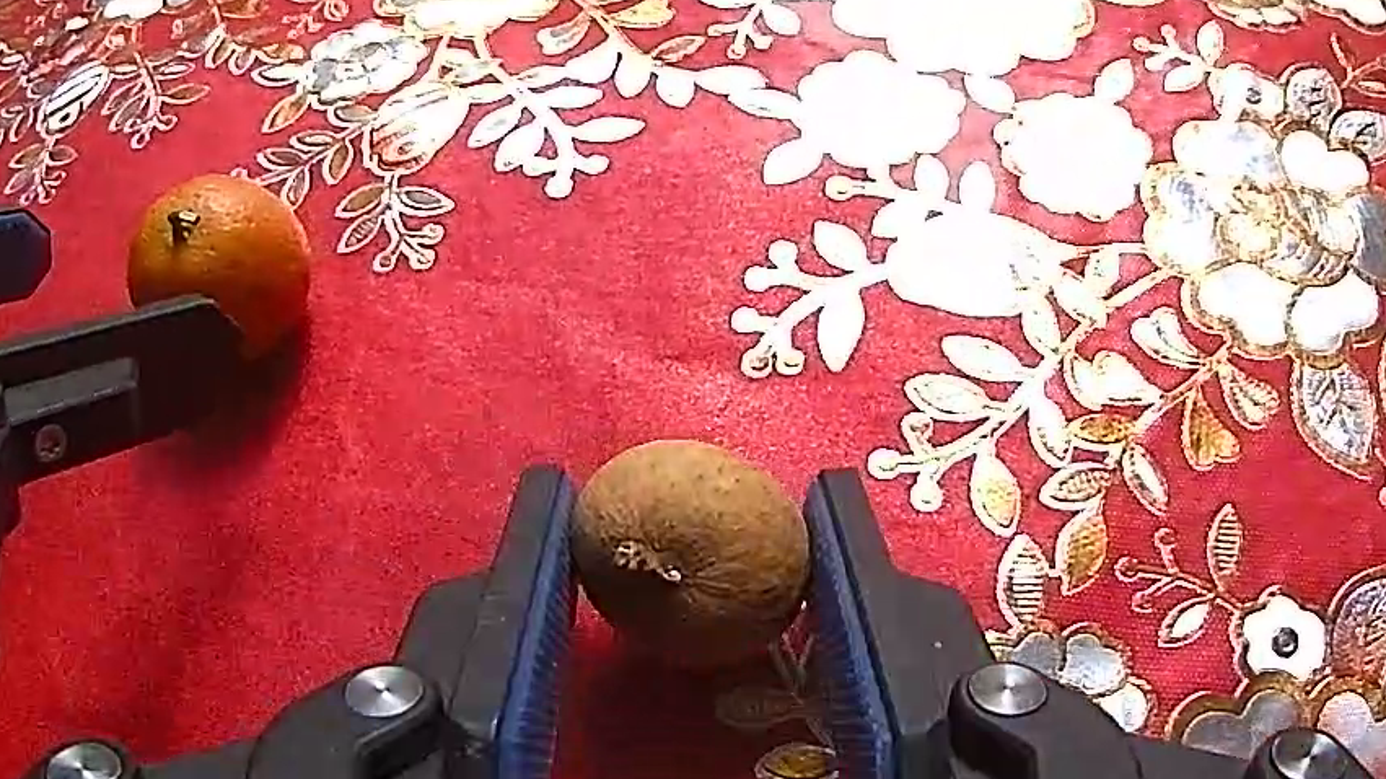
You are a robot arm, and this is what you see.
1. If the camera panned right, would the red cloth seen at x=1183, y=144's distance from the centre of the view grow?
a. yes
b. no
b.
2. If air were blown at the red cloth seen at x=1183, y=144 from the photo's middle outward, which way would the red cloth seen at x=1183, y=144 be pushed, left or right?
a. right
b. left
a.
